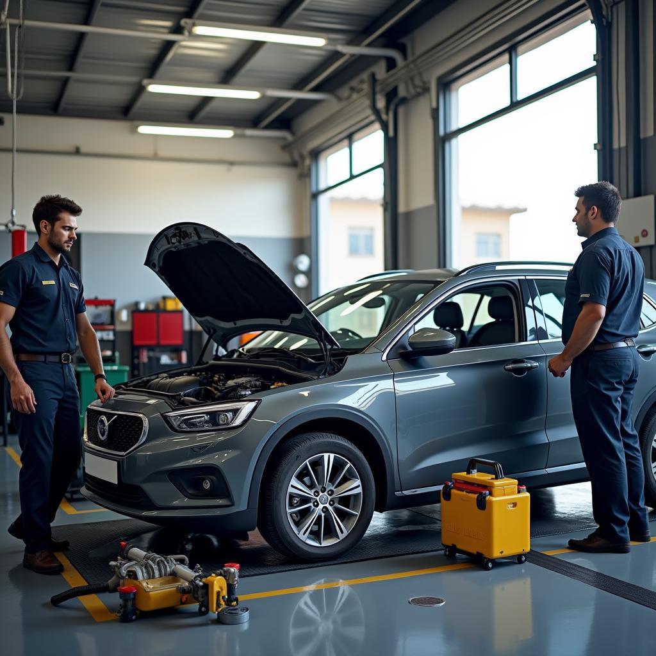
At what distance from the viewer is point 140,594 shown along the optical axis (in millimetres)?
3408

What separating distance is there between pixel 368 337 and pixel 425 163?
23.4ft

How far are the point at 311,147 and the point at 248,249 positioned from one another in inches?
460

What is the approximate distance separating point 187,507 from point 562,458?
2152 millimetres

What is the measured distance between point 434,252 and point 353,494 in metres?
7.45

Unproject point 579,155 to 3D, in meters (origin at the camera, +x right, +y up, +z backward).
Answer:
(2.65, 1.81, -8.80)

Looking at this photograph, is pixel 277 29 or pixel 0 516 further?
pixel 277 29

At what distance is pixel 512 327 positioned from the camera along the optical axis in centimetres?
476

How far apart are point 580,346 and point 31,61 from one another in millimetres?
10531

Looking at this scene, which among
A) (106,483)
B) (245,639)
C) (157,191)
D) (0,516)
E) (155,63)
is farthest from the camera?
(157,191)

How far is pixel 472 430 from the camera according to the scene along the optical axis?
445 cm

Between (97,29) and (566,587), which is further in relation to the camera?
(97,29)

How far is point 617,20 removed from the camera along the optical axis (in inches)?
304

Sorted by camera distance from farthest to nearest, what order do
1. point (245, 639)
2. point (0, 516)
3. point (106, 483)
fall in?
point (0, 516), point (106, 483), point (245, 639)

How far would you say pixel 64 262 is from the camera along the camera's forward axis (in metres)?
4.39

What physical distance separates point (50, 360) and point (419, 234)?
8.07 m

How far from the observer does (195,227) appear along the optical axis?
4.35 m

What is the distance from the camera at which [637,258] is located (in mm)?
4445

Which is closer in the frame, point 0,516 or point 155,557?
point 155,557

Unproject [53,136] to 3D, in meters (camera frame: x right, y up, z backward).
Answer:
(-4.91, 3.43, -14.94)

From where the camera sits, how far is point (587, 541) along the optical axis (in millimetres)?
4340

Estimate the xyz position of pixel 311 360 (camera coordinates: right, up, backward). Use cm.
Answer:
(-9, -17, -441)

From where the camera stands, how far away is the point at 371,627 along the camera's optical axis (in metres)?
3.28
